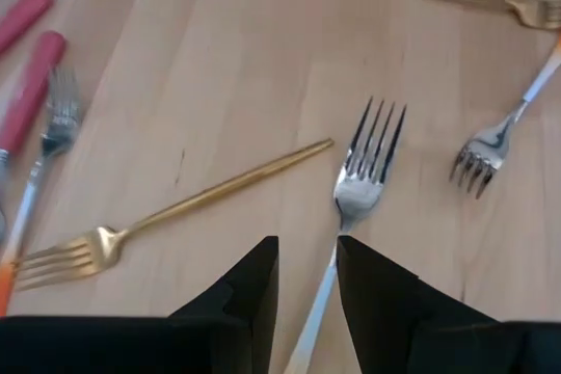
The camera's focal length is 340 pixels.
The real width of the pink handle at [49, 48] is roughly 1.9 centimeters.
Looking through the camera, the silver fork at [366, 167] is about 19.5 centimeters away.
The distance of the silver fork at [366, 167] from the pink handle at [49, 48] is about 23.2 centimeters.
